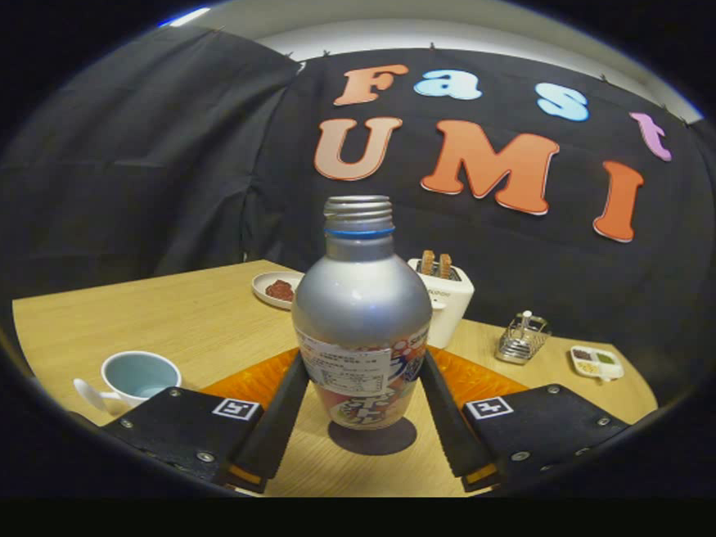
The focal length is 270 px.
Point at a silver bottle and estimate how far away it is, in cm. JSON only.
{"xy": [362, 309], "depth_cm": 10.0}
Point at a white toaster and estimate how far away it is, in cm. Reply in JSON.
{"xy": [450, 291], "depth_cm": 45.0}
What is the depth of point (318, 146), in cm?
91.7
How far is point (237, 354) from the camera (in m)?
0.35
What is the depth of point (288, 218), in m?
1.02
